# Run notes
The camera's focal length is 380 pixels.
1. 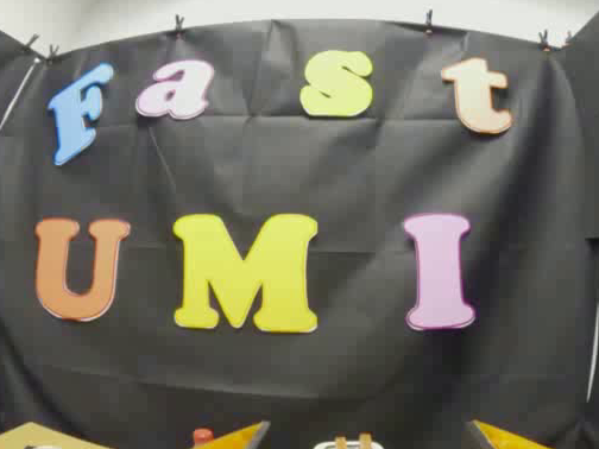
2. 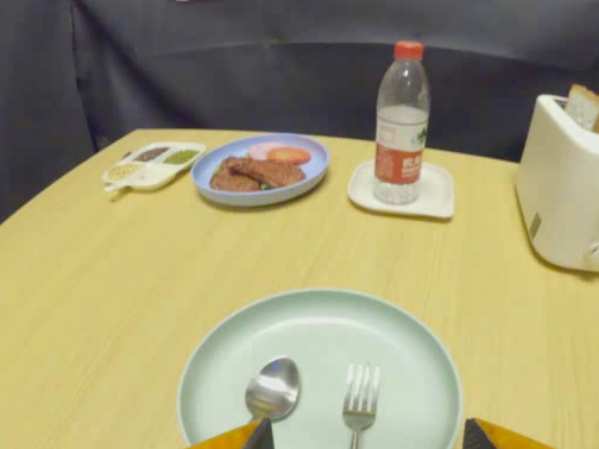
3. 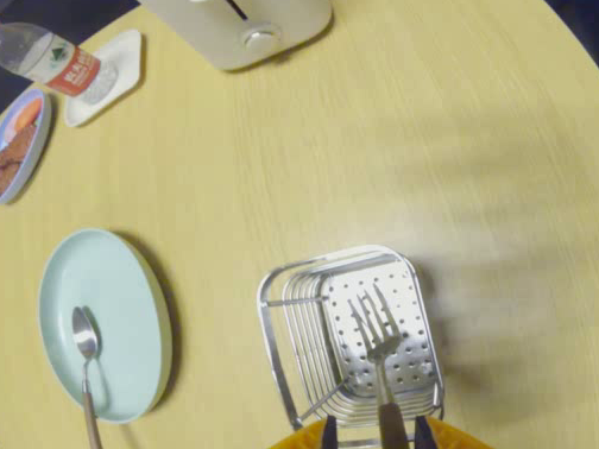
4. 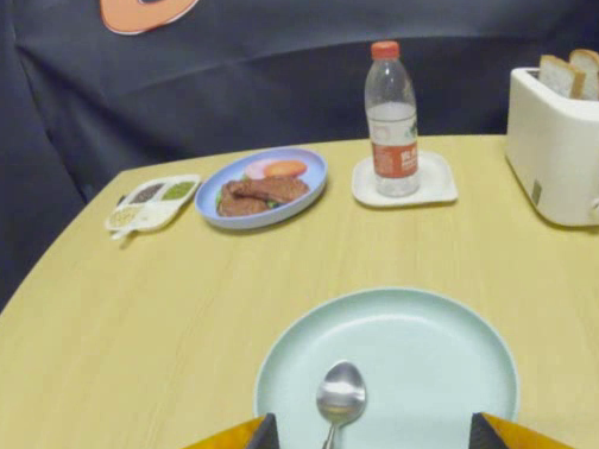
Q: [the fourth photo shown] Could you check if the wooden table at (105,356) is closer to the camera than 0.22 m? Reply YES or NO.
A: NO
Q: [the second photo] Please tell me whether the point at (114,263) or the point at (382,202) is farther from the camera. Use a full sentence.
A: Of the pair the point at (114,263) and the point at (382,202), the one farther out is the point at (382,202).
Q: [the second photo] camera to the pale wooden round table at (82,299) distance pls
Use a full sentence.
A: The camera's distance to the pale wooden round table at (82,299) comes out to 0.376 m.
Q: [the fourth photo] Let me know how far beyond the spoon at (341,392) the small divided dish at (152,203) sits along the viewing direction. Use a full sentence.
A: The extra depth of the small divided dish at (152,203) over the spoon at (341,392) is 0.358 m.
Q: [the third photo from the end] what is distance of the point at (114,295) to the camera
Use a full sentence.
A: From the lens, the point at (114,295) is about 0.381 m away.
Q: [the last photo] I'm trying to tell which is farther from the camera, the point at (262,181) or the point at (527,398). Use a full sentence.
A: When the point at (262,181) and the point at (527,398) are compared by camera distance, the farther is the point at (262,181).
